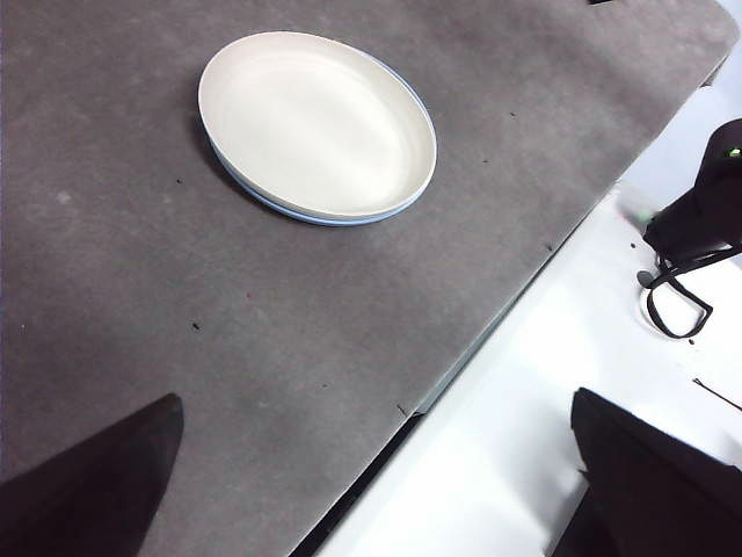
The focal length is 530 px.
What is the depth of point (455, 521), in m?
0.36
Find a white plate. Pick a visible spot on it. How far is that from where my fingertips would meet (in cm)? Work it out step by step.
Where the fingertips would meet: at (384, 405), depth ≈ 12.3 cm
White plate: at (307, 116), depth ≈ 47.0 cm
Forward = object depth − fingertip depth = 47.0 − 12.3 = 34.7 cm
Right of the fingertips ≈ -6.5 cm
Down from the fingertips ≈ -17.5 cm
Total distance = √(forward² + right² + down²) = √(34.7² + (-6.5)² + (-17.5)²) = 39.4 cm
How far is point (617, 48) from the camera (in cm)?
67.4
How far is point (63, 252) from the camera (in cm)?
36.3
